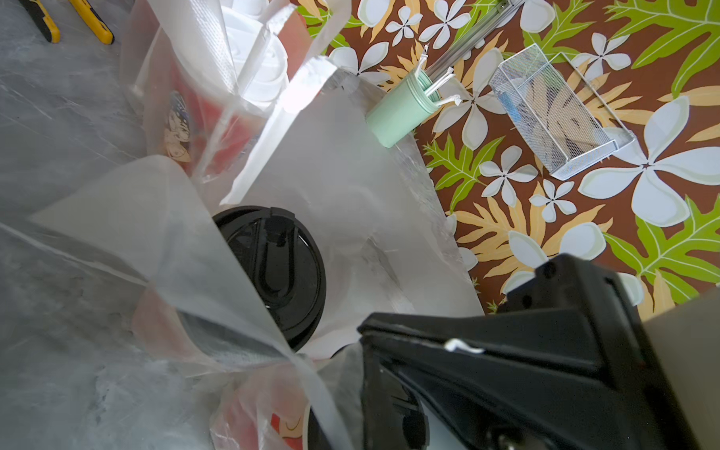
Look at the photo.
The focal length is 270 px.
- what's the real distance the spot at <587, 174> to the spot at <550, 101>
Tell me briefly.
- Approximately 7.5 in.
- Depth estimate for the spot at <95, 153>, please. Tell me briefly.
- 10.4 in, roughly.
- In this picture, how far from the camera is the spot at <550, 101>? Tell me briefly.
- I'd estimate 25.8 in.
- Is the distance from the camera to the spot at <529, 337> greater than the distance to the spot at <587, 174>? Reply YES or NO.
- NO
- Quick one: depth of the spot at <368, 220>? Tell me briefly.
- 21.0 in, roughly.
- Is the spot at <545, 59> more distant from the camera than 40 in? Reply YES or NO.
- NO
